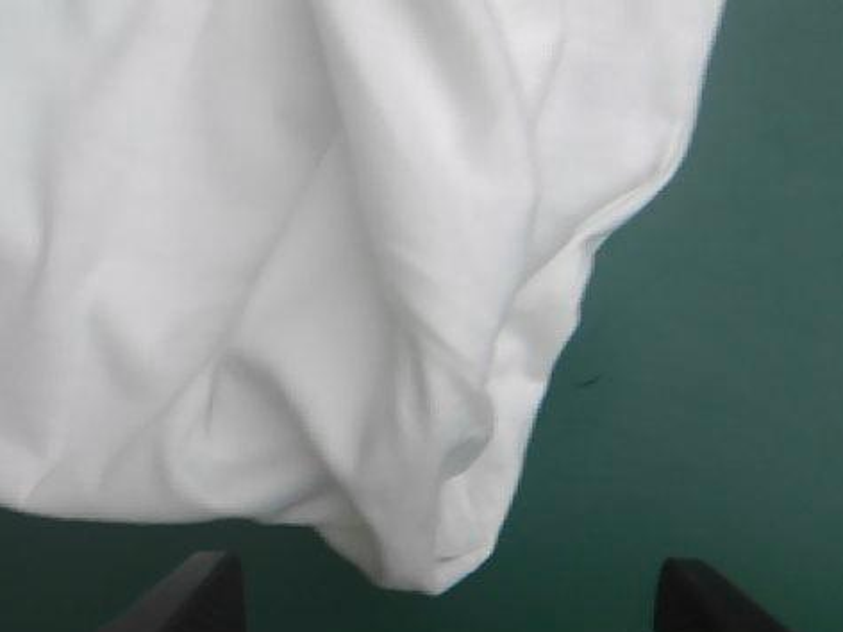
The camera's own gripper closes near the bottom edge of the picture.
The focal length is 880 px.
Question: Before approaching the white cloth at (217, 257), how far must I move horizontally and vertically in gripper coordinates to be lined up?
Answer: left by 5.7 centimeters, up by 2.6 centimeters

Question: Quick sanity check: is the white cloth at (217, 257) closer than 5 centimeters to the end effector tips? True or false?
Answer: false

